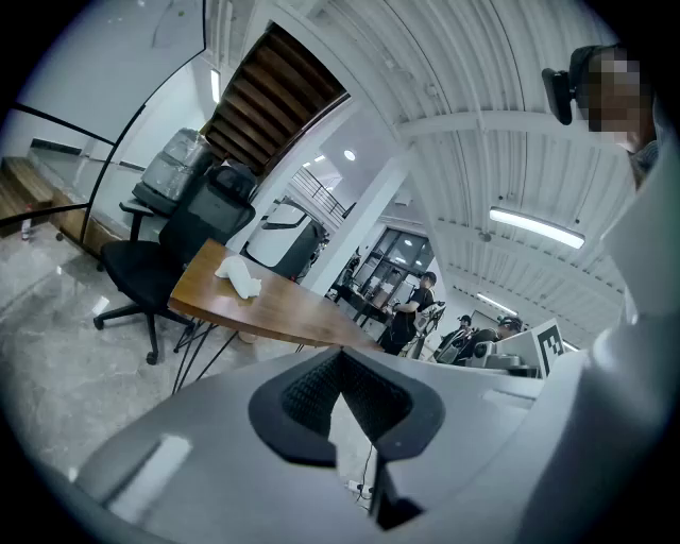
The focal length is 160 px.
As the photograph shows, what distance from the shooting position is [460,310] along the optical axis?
4641 mm

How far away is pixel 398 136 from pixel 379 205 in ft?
3.07

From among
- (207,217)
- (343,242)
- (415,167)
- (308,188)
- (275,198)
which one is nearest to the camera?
(207,217)

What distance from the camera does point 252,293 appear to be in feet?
1.56

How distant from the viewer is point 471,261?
10.826 ft

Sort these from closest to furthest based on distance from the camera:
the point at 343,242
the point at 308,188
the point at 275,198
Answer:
1. the point at 275,198
2. the point at 343,242
3. the point at 308,188

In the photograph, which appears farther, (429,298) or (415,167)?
(415,167)

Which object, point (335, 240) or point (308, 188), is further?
point (308, 188)

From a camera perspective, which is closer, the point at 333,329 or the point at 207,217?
the point at 333,329

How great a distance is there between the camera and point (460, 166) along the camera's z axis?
61.70 inches

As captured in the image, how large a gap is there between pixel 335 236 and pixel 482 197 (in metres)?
2.17

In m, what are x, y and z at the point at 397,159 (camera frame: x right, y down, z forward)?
(0.751, -1.441, 1.790)

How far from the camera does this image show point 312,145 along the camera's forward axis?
1368 millimetres

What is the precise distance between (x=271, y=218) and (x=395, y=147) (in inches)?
70.90

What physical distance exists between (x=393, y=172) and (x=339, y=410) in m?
2.67

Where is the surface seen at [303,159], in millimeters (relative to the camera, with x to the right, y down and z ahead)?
(-367, -1092, 1385)

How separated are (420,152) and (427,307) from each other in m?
2.10

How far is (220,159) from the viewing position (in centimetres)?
206.9

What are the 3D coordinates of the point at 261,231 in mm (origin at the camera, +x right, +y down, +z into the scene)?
(-931, -461, 1762)

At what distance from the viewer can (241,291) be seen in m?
0.45

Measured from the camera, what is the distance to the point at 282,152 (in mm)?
2206

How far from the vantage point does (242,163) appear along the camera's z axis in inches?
90.05

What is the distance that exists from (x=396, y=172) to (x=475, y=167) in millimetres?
1026
